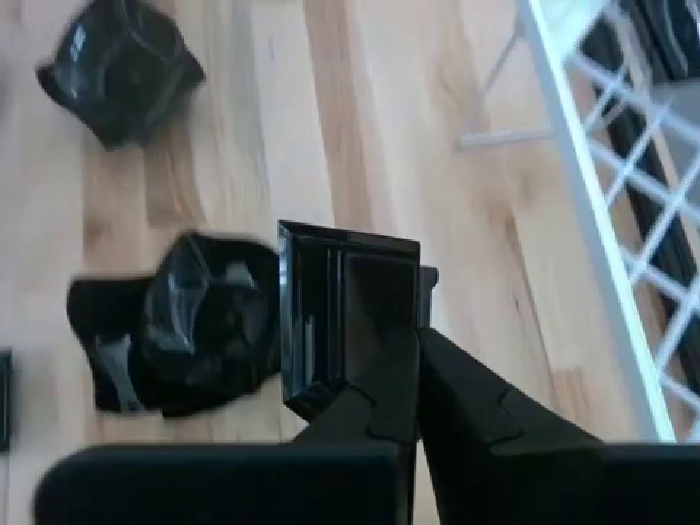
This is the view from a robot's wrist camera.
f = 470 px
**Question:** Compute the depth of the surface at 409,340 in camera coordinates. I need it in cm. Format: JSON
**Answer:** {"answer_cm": 9.6}

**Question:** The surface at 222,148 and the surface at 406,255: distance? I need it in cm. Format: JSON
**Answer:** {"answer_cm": 26.7}

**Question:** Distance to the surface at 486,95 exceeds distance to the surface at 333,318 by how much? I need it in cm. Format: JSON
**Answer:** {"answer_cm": 24.0}

